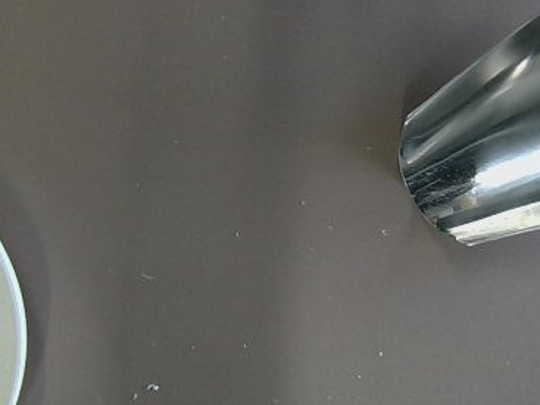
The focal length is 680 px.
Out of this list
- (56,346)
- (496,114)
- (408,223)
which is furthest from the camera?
(56,346)

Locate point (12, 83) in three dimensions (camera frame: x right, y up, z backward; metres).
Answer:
(-0.131, 0.061, -0.370)

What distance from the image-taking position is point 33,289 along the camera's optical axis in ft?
1.212

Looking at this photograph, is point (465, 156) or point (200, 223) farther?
point (200, 223)

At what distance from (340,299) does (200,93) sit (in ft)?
0.417

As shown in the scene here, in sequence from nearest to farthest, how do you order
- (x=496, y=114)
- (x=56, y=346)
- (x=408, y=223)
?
(x=496, y=114)
(x=408, y=223)
(x=56, y=346)

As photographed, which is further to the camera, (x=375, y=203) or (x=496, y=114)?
(x=375, y=203)

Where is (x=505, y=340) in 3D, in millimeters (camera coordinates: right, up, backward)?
(120, -71, -334)

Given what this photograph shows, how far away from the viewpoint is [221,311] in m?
0.355

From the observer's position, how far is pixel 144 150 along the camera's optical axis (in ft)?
1.181

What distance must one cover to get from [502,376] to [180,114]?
0.213 m

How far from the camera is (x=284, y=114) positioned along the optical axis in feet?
1.147

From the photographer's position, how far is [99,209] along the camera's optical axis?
1.193 feet

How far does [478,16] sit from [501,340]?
0.540ft

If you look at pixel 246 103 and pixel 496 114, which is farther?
pixel 246 103

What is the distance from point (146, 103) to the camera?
36.0 cm

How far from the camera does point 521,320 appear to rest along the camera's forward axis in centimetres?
33.3

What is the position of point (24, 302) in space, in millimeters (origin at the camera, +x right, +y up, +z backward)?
(-127, -52, -370)

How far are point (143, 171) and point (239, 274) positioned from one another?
0.072 m

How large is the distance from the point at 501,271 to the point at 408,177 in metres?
0.068

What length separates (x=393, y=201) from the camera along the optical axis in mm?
342

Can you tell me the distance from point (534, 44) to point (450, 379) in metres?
0.170

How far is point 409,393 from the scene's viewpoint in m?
0.341
